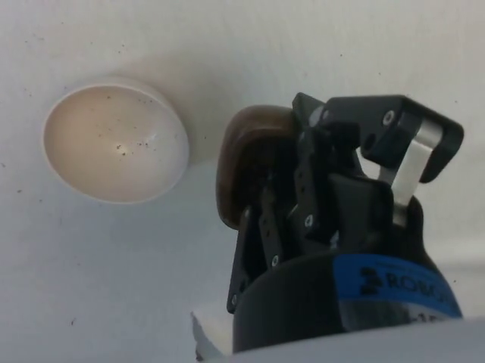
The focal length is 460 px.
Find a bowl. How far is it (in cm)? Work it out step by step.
Pixel: (116, 139)
Endpoints: (58, 174), (175, 111)
Apparent size = √((175 - 58)² + (174 - 111)²) = 133 px
Real size ≈ 11.8 cm
Depth = focal length · real size / apparent size = 460 · 11.8 / 133 = 40.8 cm
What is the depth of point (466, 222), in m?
0.55
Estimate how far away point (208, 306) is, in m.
0.61
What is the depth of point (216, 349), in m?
0.64
